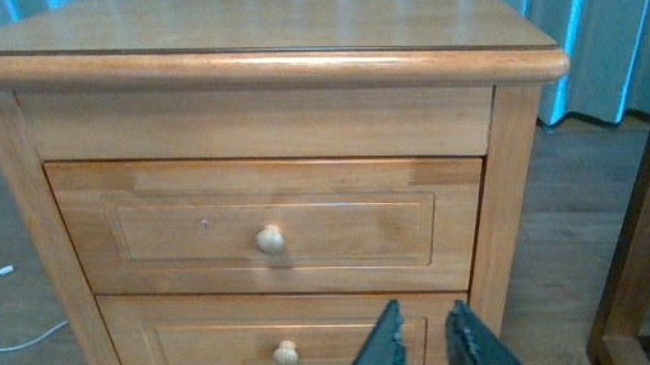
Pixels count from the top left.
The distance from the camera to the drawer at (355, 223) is 18 in.
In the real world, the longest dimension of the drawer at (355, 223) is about 15 in.
